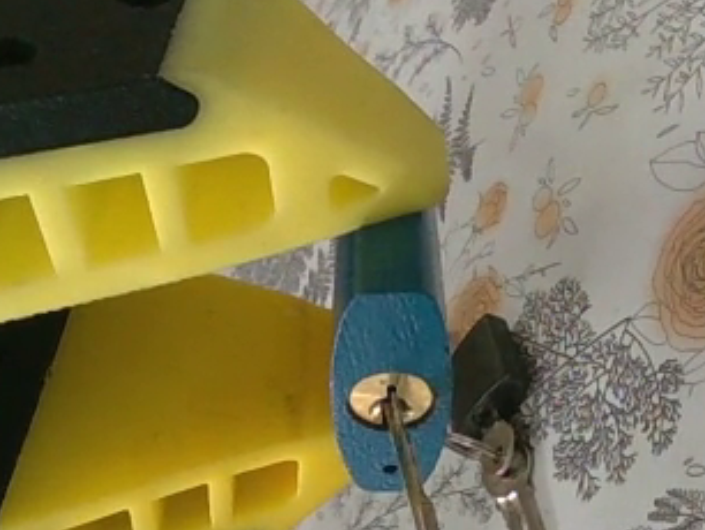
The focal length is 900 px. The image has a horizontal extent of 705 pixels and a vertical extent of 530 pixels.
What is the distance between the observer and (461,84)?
1.238 feet

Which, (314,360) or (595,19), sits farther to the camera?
(595,19)

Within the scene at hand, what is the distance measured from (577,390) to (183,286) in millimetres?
129

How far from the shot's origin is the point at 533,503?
0.786 feet

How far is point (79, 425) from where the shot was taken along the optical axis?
0.430ft

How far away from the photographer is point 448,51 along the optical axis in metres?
0.40

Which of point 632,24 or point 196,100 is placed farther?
point 632,24

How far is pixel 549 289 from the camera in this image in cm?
26.8

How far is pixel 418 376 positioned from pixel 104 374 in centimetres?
5.4

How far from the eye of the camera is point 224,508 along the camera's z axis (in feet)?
0.43

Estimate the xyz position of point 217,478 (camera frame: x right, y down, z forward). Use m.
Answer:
(-0.019, 0.030, 0.128)

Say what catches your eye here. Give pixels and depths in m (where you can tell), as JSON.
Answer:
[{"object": "key", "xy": [425, 512]}, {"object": "keyhole", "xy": [381, 399], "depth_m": 0.111}, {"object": "spare keys", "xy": [505, 475], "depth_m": 0.249}, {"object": "padlock", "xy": [390, 328], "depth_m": 0.103}]

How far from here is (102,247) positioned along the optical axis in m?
0.10

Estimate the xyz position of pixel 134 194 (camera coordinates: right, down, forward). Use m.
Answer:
(-0.023, -0.007, 0.098)

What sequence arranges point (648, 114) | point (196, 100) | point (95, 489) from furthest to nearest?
point (648, 114) > point (95, 489) > point (196, 100)

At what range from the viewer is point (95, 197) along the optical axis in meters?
0.10

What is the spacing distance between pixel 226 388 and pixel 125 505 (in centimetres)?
2.1

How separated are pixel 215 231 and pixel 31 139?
0.073 ft
